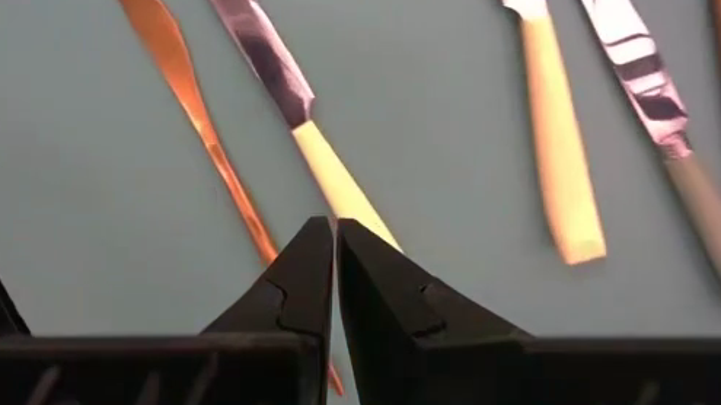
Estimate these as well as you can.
> Pushing the thin gold knife at pixel (178,57) rightward: does that bring it nearer the image centre?
yes
> In a list sorted by increasing x-coordinate, would an object exactly at the image centre come after or before the silver-bladed knife at pixel (243,26)?
after
> From the camera's view, which way would the thin gold knife at pixel (178,57) have to be slid to move it away from the gripper, right or left?
left
> If the image were rotated 180 degrees, which side would the silver-bladed knife at pixel (243,26) be on, right or left?
right
